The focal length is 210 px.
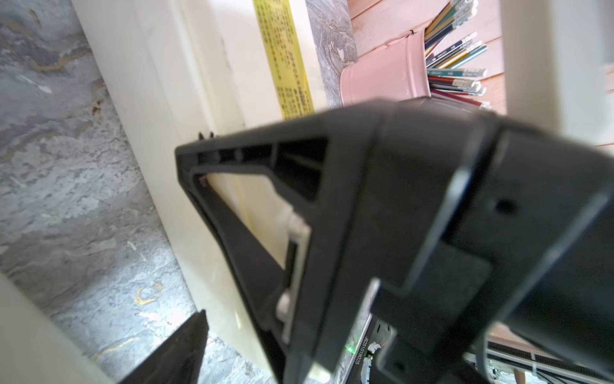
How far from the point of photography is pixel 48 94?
0.101 meters

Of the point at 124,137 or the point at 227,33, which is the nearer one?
the point at 227,33

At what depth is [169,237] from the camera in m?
0.132

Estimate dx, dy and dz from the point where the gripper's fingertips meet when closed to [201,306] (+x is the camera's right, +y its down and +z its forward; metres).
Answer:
(-0.065, 0.016, 0.044)

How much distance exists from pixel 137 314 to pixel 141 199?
61mm

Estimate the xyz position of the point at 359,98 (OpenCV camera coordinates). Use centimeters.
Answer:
(8.5, -13.4, 31.2)

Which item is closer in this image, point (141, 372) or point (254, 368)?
point (141, 372)

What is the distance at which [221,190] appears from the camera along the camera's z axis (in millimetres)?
82

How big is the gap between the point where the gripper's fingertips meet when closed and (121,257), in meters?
0.103

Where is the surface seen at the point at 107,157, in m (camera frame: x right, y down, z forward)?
(-0.104, -0.020, 0.116)

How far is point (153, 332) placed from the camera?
0.419 ft

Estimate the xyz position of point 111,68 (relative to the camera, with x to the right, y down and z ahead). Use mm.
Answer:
(-94, -59, 107)

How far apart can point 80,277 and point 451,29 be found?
1.166ft

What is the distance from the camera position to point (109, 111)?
0.117 meters

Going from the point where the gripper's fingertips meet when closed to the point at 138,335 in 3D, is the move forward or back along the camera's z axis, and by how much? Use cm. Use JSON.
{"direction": "forward", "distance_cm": 2.7}

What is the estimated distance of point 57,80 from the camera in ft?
0.339

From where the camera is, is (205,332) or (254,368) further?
(254,368)

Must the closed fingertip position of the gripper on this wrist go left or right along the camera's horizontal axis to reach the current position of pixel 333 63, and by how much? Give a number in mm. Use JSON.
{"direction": "right", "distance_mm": 46}

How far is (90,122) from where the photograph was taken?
111 mm

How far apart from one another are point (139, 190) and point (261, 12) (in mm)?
110

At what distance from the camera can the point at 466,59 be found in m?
0.292

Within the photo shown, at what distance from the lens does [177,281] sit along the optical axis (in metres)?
0.139

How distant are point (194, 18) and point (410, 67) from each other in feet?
0.908

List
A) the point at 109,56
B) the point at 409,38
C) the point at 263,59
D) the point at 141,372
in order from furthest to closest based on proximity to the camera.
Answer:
1. the point at 409,38
2. the point at 109,56
3. the point at 263,59
4. the point at 141,372

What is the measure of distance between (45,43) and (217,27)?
9.9 centimetres

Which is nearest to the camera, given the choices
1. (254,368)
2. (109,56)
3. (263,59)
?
(263,59)

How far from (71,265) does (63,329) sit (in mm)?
27
